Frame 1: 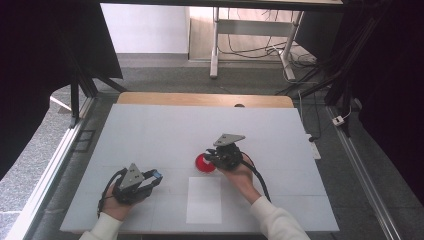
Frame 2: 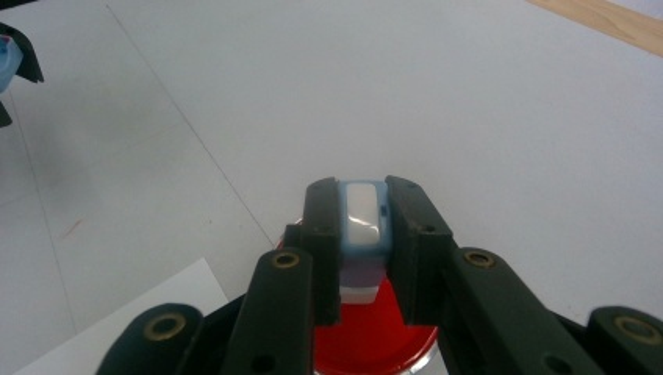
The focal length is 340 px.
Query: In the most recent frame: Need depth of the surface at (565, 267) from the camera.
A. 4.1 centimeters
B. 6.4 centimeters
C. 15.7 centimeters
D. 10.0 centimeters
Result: C. 15.7 centimeters
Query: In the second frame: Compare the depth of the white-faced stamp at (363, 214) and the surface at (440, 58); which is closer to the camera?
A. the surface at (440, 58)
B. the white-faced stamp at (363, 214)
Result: B. the white-faced stamp at (363, 214)
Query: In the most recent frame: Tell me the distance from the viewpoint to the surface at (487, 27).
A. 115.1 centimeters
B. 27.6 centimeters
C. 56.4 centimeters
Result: B. 27.6 centimeters
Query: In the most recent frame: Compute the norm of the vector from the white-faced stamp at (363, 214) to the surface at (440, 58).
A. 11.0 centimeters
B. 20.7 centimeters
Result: B. 20.7 centimeters
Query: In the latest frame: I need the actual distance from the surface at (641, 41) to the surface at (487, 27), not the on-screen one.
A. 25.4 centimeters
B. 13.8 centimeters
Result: B. 13.8 centimeters
